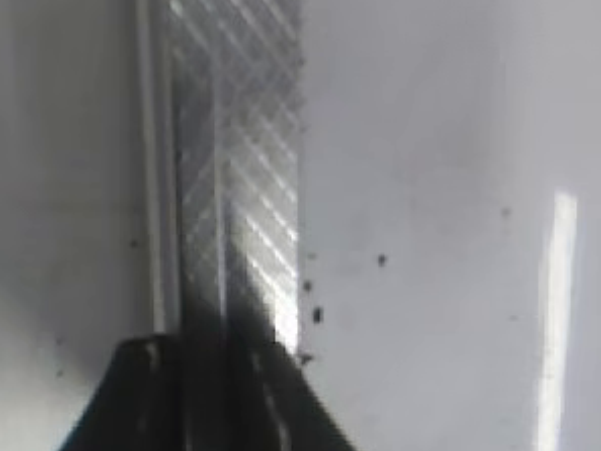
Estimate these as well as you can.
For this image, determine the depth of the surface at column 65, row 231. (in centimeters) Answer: About 11.1cm.
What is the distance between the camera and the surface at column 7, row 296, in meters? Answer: It's about 0.112m away.
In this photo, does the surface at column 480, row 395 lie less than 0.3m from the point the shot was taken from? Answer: yes
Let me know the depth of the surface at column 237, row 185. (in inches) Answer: I'd estimate 4.3in.
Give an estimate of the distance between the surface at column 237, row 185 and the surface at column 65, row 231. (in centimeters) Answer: Roughly 2.1cm.
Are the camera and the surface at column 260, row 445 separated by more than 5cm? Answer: yes
